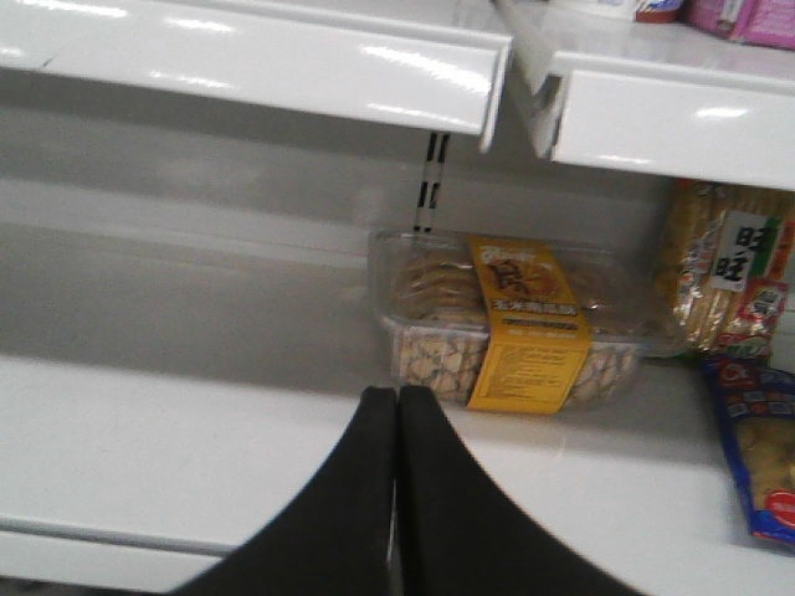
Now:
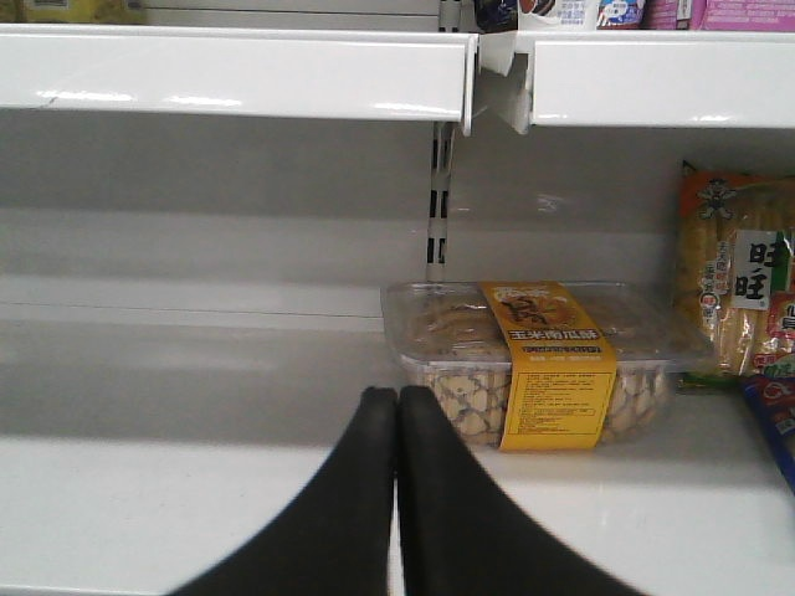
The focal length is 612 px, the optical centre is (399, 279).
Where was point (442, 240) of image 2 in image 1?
[436, 185]
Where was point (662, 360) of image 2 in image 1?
[633, 344]
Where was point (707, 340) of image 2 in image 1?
[678, 324]
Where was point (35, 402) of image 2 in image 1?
[9, 314]
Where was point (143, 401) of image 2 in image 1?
[119, 323]
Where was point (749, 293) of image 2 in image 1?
[728, 274]
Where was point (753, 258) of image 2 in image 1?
[739, 241]
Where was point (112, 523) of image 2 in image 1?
[87, 451]
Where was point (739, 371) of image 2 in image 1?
[704, 347]
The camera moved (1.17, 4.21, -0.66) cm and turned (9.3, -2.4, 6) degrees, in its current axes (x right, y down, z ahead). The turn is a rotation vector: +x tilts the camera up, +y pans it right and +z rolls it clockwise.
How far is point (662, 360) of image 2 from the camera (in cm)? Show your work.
Match in image 1: (633, 344)
Lens distortion: small
Corrected for the turn = (633, 344) rotated by (-9.3, 2.4, -6) degrees = (681, 421)
Shift in y = 421 − 360 = 61 px
Pixels from centre = 421 − 279 = 142 px
Depth = (focal length × move down − pixels from centre × move ahead) / shift = (612 × 4.21 − 142 × (-0.66)) / 61 = (2576.52 − (-93.72)) / 61 = 2670.24 / 61 = 43.8 cm
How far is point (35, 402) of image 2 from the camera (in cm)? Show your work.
Match in image 1: (9, 314)
Lens distortion: small
Corrected for the turn = (9, 314) rotated by (-9.3, 2.4, -6) degrees = (45, 453)
Shift in y = 453 − 402 = 51 px
Pixels from centre = 453 − 279 = 174 px
Depth = (focal length × move down − pixels from centre × move ahead) / shift = (612 × 4.21 − 174 × (-0.66)) / 51 = (2576.52 − (-114.84)) / 51 = 2691.36 / 51 = 52.8 cm
